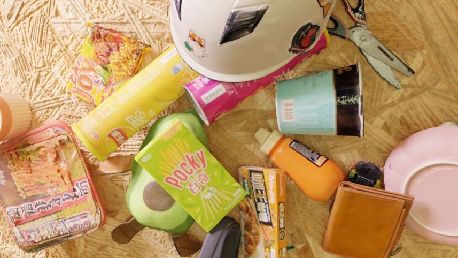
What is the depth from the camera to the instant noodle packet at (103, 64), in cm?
78.1
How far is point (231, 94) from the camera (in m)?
0.68
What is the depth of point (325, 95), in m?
0.66
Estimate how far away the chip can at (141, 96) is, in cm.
74.2
